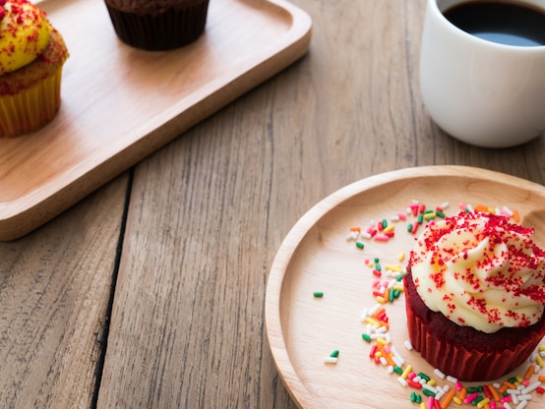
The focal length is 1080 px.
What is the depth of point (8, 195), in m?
0.57
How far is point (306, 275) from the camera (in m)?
0.54
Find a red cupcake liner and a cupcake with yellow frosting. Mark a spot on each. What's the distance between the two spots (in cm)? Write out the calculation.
Red cupcake liner: at (466, 356), depth ≈ 48.6 cm
Cupcake with yellow frosting: at (477, 295), depth ≈ 48.2 cm
Gap across the image ≈ 2.8 cm
Depth gap = 48.6 − 48.2 = 0.4 cm
Straight-line distance = √(gap across the image² + depth gap²) = √(2.8² + 0.4²) = 2.8 cm
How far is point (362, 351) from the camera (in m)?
0.51
